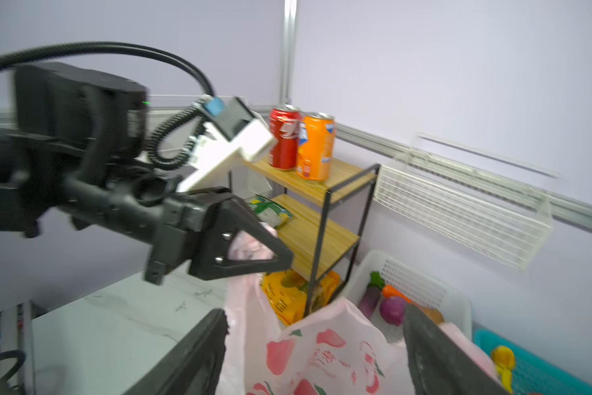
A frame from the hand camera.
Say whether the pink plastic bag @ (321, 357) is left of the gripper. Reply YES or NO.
NO
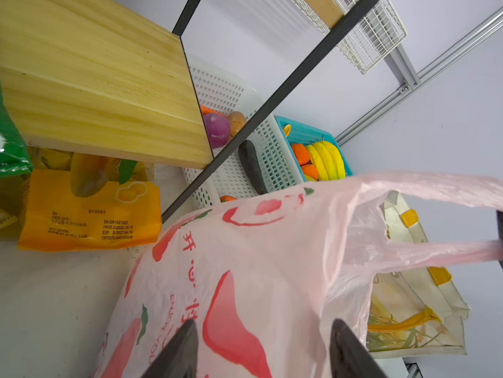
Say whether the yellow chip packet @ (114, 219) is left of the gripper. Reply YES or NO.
YES
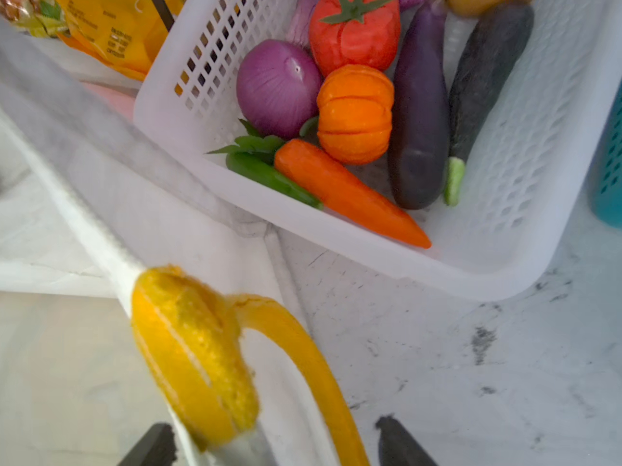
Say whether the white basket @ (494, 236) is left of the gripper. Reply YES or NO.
NO
